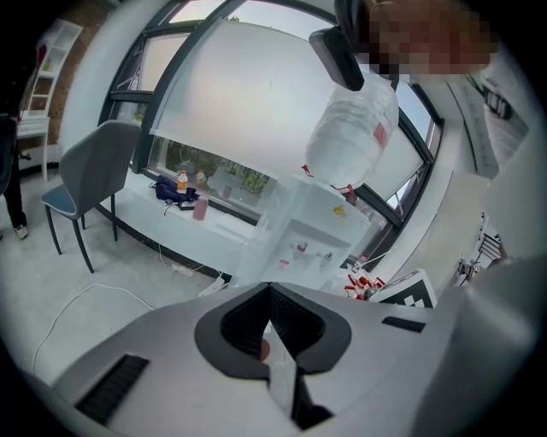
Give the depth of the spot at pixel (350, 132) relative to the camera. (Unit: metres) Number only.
0.287
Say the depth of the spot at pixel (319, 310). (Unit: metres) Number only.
0.063
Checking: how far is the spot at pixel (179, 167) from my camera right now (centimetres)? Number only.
90.0
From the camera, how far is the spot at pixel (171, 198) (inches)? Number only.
27.9
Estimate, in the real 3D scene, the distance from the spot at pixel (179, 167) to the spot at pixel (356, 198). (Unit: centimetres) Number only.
164.9
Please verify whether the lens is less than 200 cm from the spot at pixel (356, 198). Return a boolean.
true
